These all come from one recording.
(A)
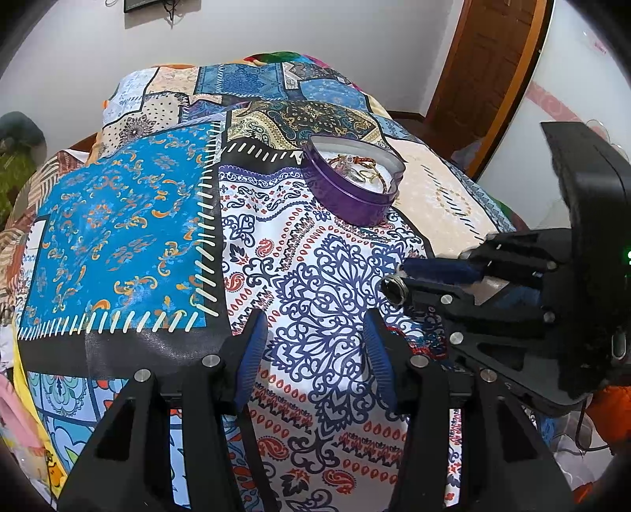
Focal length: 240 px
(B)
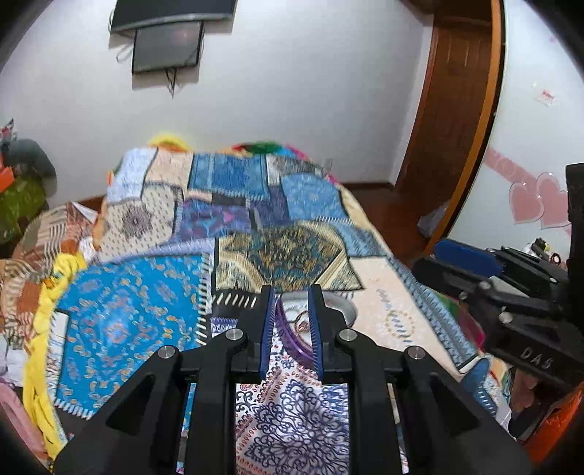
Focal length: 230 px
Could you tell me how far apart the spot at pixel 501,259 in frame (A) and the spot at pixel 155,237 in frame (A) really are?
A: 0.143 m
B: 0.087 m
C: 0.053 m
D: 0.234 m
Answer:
D
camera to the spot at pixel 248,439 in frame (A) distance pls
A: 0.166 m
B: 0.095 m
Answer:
B
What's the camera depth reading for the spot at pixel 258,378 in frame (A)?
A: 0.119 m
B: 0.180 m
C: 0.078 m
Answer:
A
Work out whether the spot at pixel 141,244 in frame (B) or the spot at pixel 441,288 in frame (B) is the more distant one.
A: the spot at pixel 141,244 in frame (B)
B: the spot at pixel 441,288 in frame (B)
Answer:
A
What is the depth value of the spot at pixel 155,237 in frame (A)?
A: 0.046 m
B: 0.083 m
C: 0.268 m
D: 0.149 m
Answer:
D
